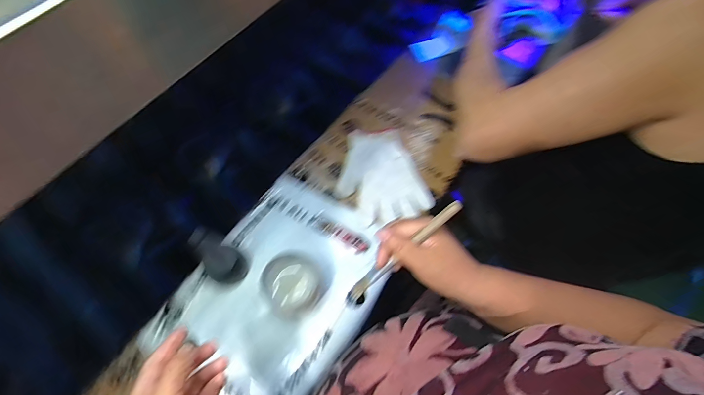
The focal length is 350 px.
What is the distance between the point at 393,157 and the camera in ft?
2.116

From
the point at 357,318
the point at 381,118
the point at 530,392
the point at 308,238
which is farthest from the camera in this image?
the point at 381,118

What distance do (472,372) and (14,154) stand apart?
0.700m

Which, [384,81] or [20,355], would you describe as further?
[384,81]

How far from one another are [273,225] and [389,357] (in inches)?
11.92

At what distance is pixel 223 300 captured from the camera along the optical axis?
1.722 ft

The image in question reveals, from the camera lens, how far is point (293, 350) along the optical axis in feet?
1.637

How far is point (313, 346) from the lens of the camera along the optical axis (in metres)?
0.501

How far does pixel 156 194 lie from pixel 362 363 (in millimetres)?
488

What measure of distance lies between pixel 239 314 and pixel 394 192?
0.314 m

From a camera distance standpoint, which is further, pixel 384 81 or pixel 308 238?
pixel 384 81

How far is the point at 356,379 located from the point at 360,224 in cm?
26.7

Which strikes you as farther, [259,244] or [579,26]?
[579,26]

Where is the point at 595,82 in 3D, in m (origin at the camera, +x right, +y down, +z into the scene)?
(0.358, -0.169, 0.519)

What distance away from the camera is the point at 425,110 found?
0.705m

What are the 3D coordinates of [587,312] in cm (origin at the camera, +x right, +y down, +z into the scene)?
(24.2, 11.9, 36.3)

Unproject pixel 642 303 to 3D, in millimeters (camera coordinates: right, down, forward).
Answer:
(306, 112, 371)

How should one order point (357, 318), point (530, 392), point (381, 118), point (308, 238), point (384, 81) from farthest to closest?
point (384, 81) > point (381, 118) > point (308, 238) > point (357, 318) > point (530, 392)

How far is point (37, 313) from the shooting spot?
56.1cm

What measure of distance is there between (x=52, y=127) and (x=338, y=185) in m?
0.473

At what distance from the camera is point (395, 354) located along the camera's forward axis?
362mm

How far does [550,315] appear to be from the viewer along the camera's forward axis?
1.186 feet

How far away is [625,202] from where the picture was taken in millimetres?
585
